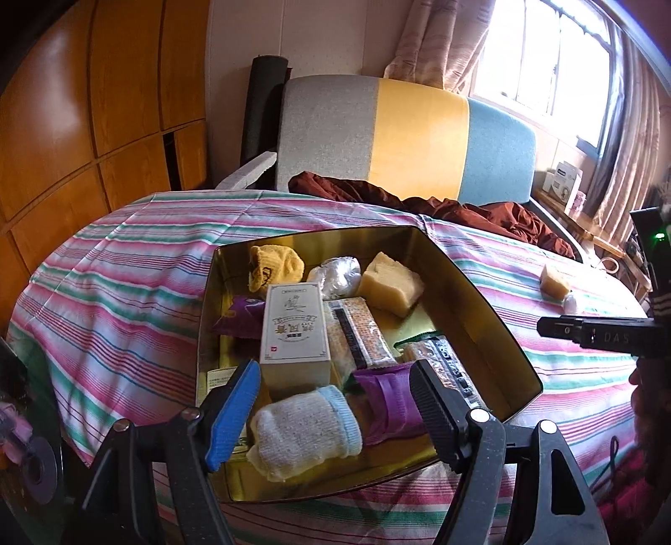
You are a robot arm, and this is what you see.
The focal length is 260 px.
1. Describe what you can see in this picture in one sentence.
A gold-coloured tray holding a white box, rolled cloth items, purple packets and other small packages sits on a striped cloth, with a grey, yellow and blue chair back behind it and my gripper's jaws in front.
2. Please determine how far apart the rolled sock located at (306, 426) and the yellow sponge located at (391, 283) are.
18.3 centimetres.
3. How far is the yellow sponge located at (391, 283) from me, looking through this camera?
28.1 centimetres.
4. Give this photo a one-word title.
Assortment
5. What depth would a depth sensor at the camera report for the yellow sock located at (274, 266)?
26.9 centimetres.
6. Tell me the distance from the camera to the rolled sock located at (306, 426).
15.0 centimetres.
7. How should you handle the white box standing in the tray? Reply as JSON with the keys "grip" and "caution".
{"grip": "close the jaws gently on two opposite sides of the box", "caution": "avoid squeezing hard enough to dent it, and lift it straight up so the items around it aren't disturbed"}
